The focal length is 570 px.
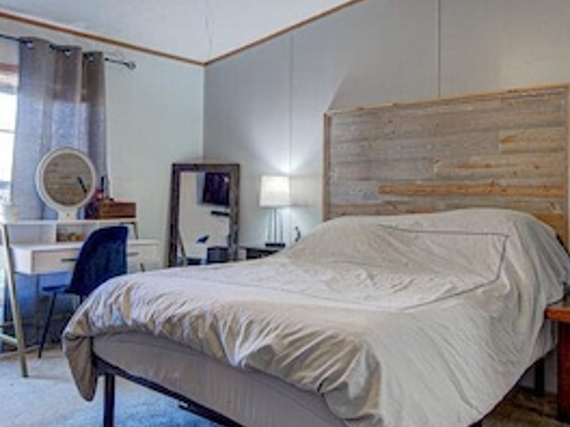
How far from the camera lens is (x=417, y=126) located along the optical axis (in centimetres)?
392

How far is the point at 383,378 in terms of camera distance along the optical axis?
1.75 metres

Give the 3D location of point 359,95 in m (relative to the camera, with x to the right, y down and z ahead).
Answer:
(0.55, -0.89, 4.29)

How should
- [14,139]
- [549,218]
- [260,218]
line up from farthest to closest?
[260,218]
[14,139]
[549,218]

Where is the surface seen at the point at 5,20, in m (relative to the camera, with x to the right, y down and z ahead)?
(-2.07, -1.43, 4.06)

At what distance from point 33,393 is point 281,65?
311 cm

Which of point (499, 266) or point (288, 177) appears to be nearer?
point (499, 266)

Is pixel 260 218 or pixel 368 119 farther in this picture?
pixel 260 218

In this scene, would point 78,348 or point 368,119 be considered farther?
point 368,119

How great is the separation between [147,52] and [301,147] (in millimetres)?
1644

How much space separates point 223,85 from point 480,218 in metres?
2.95

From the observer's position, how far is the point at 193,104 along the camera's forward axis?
5427 millimetres

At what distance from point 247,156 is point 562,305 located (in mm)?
2966

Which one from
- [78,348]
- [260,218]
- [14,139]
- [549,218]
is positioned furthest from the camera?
[260,218]

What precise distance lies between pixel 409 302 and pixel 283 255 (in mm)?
1459

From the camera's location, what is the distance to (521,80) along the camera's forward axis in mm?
3491

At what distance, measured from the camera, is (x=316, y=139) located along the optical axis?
4.58 m

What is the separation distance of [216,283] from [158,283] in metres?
0.26

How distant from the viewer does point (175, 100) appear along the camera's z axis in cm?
526

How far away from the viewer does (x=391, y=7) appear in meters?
4.10

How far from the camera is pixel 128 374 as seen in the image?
2.55 meters

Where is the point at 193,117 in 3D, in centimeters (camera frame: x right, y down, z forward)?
(-89, -93, 543)

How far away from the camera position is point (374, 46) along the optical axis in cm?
420
